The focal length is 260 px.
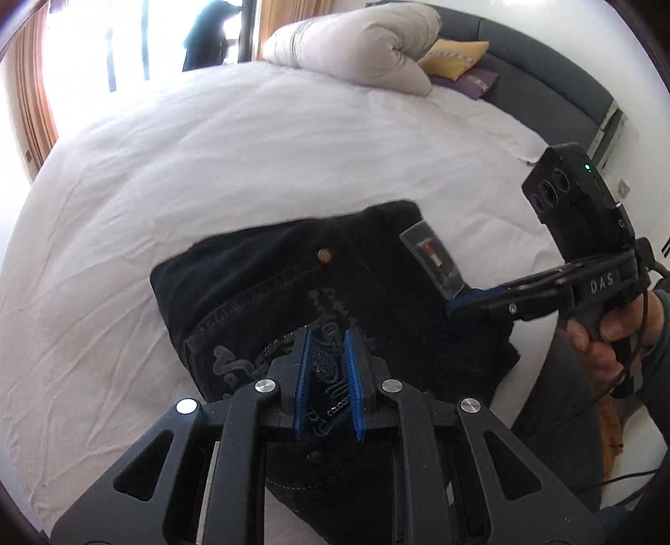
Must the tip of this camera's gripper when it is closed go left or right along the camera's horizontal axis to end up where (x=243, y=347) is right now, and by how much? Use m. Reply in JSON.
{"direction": "left", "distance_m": 0.049}

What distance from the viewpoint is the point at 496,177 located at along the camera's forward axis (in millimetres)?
463

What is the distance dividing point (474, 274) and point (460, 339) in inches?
5.21

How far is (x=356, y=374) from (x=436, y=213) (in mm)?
312

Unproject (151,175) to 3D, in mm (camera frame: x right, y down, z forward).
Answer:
(-289, -156, 321)

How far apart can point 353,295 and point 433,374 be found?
8.2 centimetres

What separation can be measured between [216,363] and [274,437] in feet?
0.252

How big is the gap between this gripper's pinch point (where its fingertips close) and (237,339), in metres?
0.054

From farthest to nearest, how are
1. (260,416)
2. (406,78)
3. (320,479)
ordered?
(406,78) > (320,479) > (260,416)

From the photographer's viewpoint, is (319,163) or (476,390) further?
(319,163)

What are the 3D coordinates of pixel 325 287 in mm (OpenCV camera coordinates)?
(-3, 11, 169)

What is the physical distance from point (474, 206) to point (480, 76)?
1141mm

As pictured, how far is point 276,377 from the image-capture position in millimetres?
87

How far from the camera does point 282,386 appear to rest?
8.1 cm

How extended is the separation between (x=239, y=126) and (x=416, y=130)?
0.435 m

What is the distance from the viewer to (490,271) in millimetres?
275

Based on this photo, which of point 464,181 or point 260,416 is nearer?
point 260,416

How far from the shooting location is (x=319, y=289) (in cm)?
16.8

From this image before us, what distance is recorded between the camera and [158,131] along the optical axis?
45.2 centimetres

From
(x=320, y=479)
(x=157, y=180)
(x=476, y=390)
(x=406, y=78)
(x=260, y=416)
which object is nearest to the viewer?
(x=260, y=416)

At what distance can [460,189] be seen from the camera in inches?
15.73

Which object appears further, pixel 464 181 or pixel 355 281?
pixel 464 181

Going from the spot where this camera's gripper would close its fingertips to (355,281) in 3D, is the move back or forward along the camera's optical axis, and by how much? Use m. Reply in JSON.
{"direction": "forward", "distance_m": 0.044}

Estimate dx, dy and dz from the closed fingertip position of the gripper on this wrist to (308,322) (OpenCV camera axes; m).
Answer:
(-0.012, -0.003, 0.024)

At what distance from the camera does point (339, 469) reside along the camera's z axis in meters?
0.114

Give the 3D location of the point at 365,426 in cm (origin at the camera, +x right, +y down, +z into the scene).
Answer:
(1.1, 4.8, 6.8)

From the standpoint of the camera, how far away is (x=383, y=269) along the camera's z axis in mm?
182
